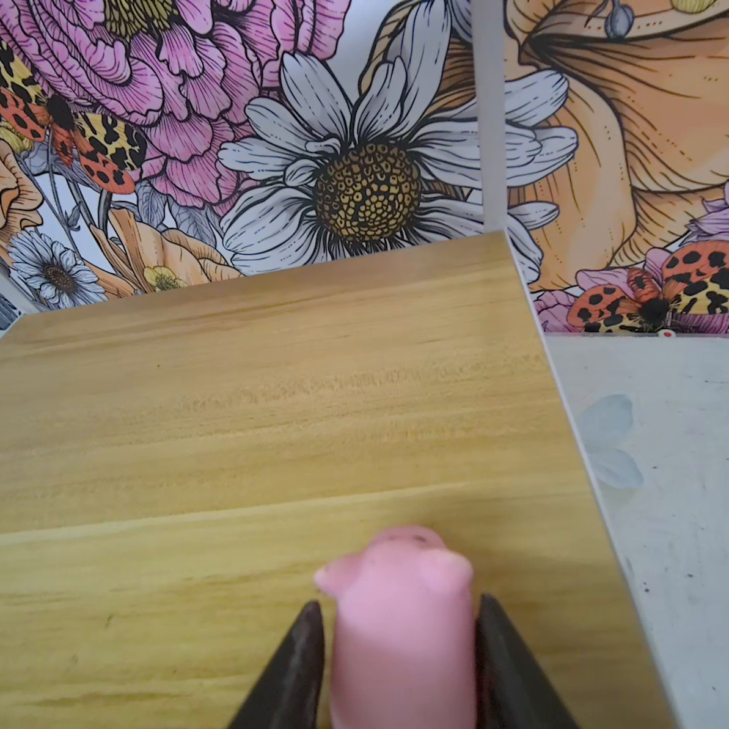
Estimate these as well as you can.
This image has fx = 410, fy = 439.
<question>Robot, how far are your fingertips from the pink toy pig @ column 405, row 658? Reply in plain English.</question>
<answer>Straight-line range from the fingertips to the pink toy pig @ column 405, row 658: 1.7 cm.</answer>
